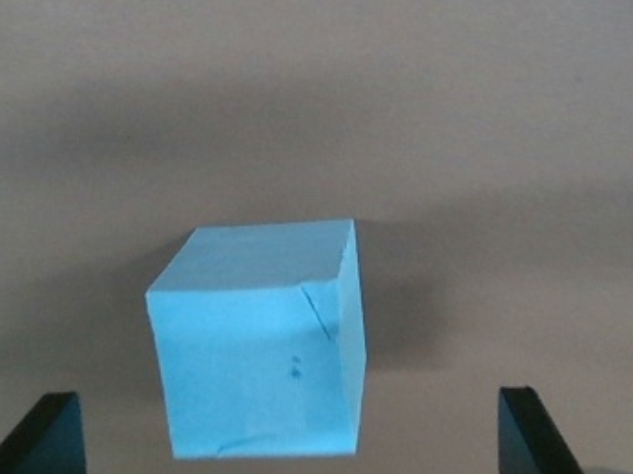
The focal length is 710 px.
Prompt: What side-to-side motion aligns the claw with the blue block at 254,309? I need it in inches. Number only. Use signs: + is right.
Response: -0.5

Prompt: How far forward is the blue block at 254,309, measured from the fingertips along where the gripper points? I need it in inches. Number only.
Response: 1.3

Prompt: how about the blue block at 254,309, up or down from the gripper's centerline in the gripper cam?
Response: up

